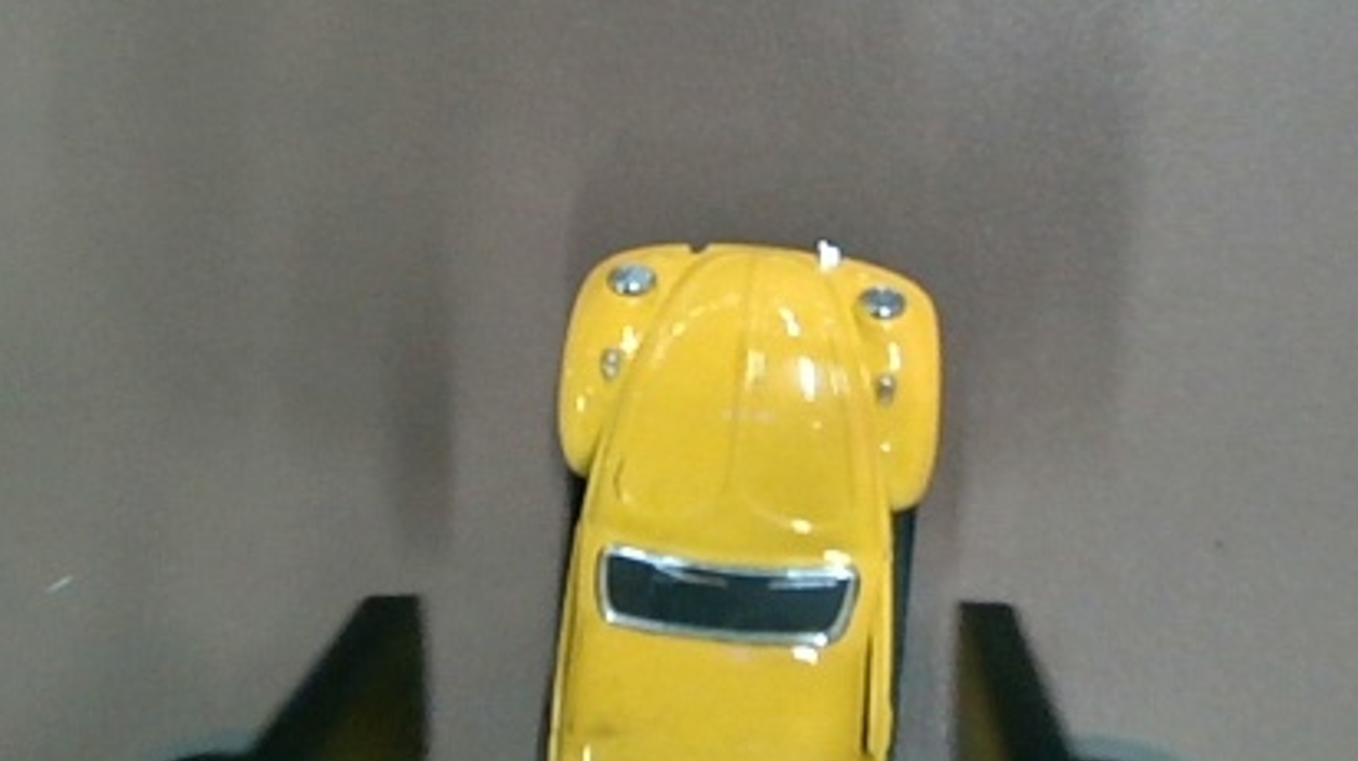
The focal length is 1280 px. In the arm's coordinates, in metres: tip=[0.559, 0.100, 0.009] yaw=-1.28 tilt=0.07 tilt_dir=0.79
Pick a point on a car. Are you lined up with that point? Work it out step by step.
Car: at (726, 647)
Spot straight below the gripper: (698, 656)
Offset right in the image ≈ 0.005 m
Offset up in the image ≈ 0.010 m
Image right, in the arm's axes = (cos(yaw), sin(yaw)) = (cos(-1.28), sin(-1.28)) = (0.287, -0.958)
Image up, in the arm's axes = (-sin(yaw), cos(yaw)) = (0.958, 0.287)
Move = offset right · image right + offset up · image up = 0.005 · (0.287, -0.958) + 0.010 · (0.958, 0.287) = (0.011, -0.002) m
Target = tip + move = (0.559, 0.100) + (0.011, -0.002) = (0.570, 0.098) m
Length of the move = √(0.011² + (-0.002)²) = 0.011 m
Lined up (within 0.02 m)? 0.011 < 0.02, so yes
